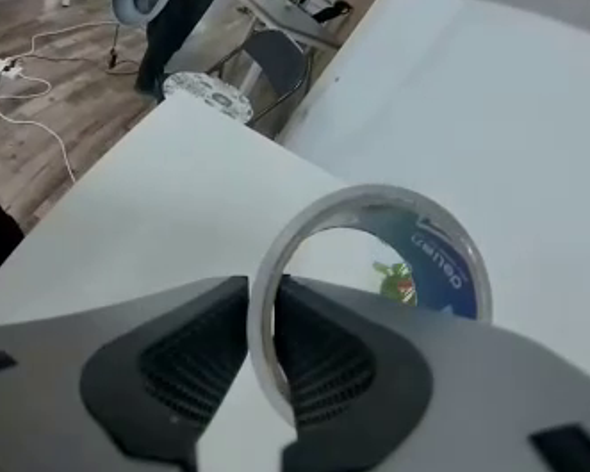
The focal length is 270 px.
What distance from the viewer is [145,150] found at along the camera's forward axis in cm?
32.8

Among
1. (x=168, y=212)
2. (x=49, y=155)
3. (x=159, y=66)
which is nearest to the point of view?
(x=168, y=212)

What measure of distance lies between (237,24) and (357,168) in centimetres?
280.4

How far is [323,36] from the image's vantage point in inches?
53.69

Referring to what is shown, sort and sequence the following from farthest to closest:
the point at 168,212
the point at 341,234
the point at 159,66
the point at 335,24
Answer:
the point at 335,24 → the point at 159,66 → the point at 341,234 → the point at 168,212

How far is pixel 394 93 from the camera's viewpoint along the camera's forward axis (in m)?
0.907

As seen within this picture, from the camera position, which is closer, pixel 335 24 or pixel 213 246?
pixel 213 246

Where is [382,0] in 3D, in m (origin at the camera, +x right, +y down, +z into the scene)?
(0.424, -0.973, 0.850)

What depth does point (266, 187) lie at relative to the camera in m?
0.438

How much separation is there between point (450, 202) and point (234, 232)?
455 mm

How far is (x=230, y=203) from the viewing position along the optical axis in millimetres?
381

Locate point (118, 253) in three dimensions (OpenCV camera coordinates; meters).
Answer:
(-0.185, 0.029, 0.260)

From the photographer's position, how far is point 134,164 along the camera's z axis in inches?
12.18

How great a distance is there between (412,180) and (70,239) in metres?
0.721

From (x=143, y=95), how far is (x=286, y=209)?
1356 millimetres

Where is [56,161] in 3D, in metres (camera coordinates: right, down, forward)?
(-0.958, -0.233, 0.810)

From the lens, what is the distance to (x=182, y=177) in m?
0.350

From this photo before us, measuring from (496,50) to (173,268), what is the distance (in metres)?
0.821

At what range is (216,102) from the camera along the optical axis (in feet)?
3.224

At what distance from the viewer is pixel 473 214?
1.594 feet

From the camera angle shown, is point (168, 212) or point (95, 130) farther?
point (95, 130)

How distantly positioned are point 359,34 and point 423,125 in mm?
634

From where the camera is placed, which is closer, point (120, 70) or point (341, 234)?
point (341, 234)
